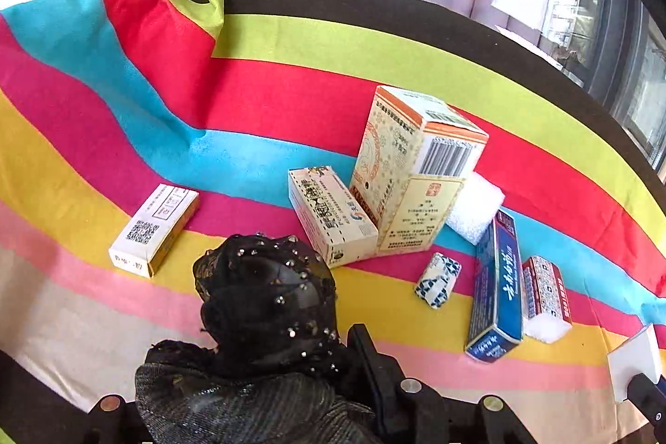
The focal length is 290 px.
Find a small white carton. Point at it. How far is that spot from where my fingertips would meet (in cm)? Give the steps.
Where the fingertips would meet: at (300, 327), depth: about 13.1 cm
Small white carton: at (332, 215), depth: about 17.2 cm
Forward = object depth - fingertip depth = 17.2 - 13.1 = 4.1 cm
Right of the fingertips: about 1.9 cm
Down from the fingertips: about -5.8 cm
Distance = sqrt(forward^2 + right^2 + down^2) = sqrt(4.1^2 + 1.9^2 + (-5.8)^2) = 7.4 cm
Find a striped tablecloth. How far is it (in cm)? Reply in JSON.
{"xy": [73, 132], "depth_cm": 14.5}
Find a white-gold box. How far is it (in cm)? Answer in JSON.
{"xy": [154, 229], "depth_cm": 16.3}
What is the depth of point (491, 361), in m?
0.138
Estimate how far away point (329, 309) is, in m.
0.084
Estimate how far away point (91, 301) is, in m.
0.135
